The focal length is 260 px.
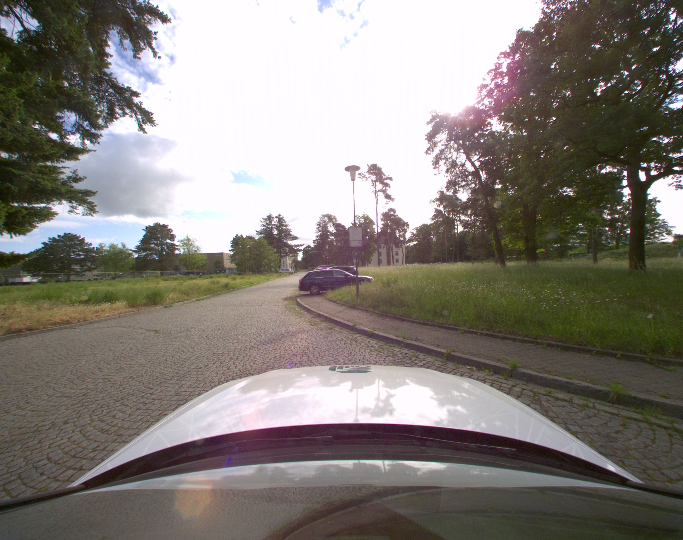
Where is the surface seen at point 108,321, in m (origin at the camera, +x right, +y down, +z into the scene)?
(-8.28, 1.83, 8.90)

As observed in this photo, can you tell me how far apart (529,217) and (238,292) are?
108ft

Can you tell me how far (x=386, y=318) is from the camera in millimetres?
7199

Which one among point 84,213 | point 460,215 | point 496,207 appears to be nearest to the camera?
point 84,213

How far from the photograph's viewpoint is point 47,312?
9.45 metres

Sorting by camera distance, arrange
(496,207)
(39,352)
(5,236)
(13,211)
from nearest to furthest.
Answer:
(39,352) < (13,211) < (5,236) < (496,207)

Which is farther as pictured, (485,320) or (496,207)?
(496,207)

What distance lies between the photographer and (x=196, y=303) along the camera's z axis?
1312 cm

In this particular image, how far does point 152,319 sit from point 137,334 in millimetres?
2539

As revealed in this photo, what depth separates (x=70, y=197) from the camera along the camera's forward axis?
28.2 ft

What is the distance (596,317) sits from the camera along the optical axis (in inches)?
178

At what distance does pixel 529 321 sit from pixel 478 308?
3.26 ft

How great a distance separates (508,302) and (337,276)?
10033mm

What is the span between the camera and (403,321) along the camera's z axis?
6.86 meters

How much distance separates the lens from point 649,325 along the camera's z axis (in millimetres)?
4162

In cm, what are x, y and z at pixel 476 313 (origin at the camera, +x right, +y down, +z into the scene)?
(301, 103, 589)

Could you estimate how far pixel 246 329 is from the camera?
6.61m

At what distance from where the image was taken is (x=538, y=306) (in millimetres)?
5337

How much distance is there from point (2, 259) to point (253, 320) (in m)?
9.17

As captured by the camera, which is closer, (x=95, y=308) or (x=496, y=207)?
(x=95, y=308)

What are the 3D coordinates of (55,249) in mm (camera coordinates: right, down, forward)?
(-91089, -5985, 79952)

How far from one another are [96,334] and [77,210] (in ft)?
42.9

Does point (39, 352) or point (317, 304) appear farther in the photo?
point (317, 304)
